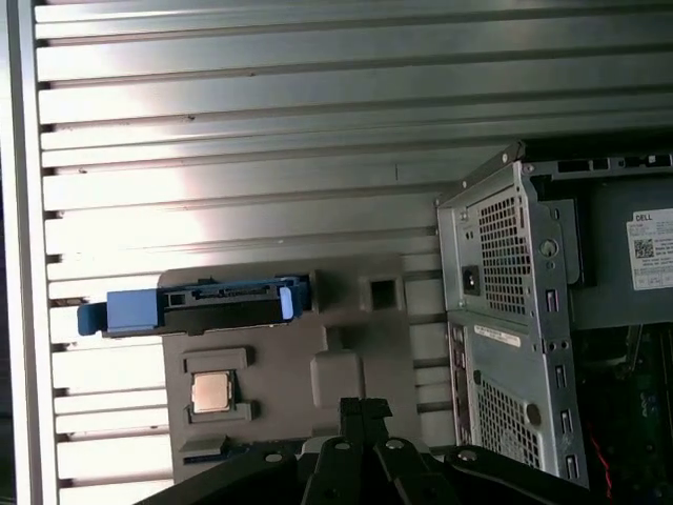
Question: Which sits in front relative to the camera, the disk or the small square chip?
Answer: The disk.

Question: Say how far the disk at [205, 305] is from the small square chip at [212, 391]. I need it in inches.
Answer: 6 inches.

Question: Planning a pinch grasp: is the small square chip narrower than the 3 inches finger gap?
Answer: Yes.

